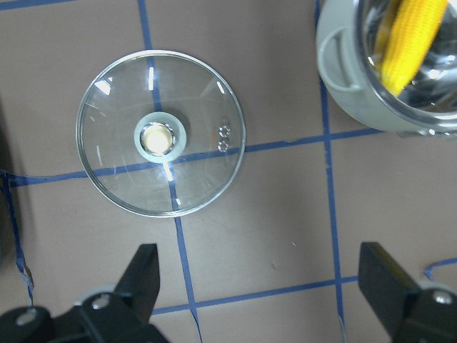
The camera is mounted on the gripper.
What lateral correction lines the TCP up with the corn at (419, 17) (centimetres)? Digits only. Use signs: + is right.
+20.5

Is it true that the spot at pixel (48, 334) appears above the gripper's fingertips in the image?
no

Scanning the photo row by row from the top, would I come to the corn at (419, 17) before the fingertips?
yes

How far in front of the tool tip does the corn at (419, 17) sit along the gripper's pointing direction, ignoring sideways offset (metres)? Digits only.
0.286

